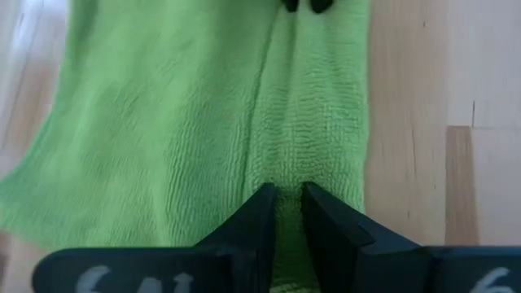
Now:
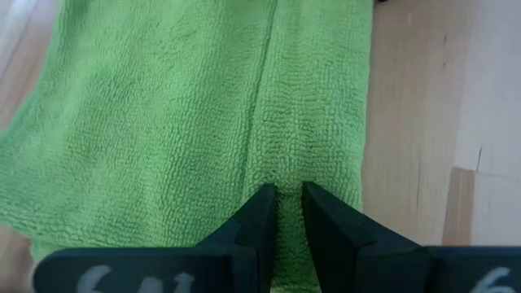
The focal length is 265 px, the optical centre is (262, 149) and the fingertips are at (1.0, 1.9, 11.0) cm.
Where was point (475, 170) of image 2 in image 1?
[471, 125]
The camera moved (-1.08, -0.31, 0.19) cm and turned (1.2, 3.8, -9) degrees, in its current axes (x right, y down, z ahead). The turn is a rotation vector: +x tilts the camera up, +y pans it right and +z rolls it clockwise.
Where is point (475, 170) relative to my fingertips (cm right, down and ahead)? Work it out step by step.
Same point in image 1: (471, 125)
Lens distortion: small
Without the rotation = (471, 125) rotated by (-1.2, -3.8, 9) degrees = (445, 162)
Parallax in x = 445 - 475 = -30 px
Pixels from centre = 445 - 262 = 183 px
Depth = (focal length × move right - pixels from centre × move ahead) / parallax = (265 × (-1.08) - 183 × 0.19) / (-30) = (-286.2 - 34.77) / (-30) = -320.97 / (-30) = 10.7 cm
Right of the camera = (x - centre x) × depth / focal length = (475 - 262) × 10.7 / 265 = 8.6 cm
Down from the camera = (y - centre y) × depth / focal length = (170 - 149) × 10.7 / 265 = 0.8 cm
Offset = (right, down, depth) - fingertips = (8.6, 0.8, 10.7) - (1.0, 1.9, 11.0) = (7.6, -1.1, -0.3) cm
Is that point where the fingertips would close? no
